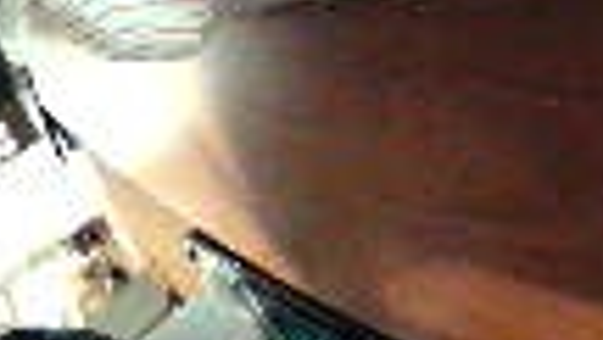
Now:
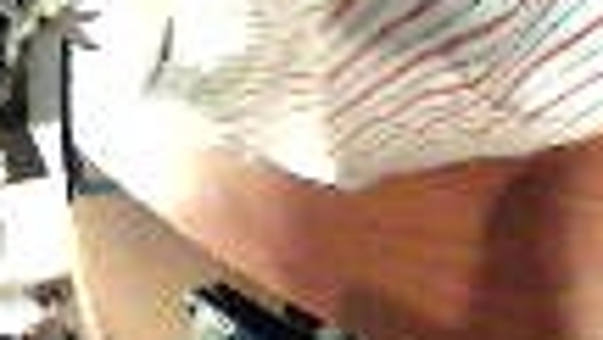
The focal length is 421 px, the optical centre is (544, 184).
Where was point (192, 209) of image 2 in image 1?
[137, 161]
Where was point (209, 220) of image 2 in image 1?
[154, 173]
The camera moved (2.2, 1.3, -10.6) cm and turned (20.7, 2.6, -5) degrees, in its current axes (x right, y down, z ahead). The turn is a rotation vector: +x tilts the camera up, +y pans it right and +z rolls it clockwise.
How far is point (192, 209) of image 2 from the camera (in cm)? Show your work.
Match in image 1: (137, 161)
Lens distortion: too large to triangulate
Depth by eye ~ 30.8 cm
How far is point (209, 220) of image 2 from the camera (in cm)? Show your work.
Match in image 1: (154, 173)
Lens distortion: too large to triangulate
Depth by eye ~ 29.7 cm
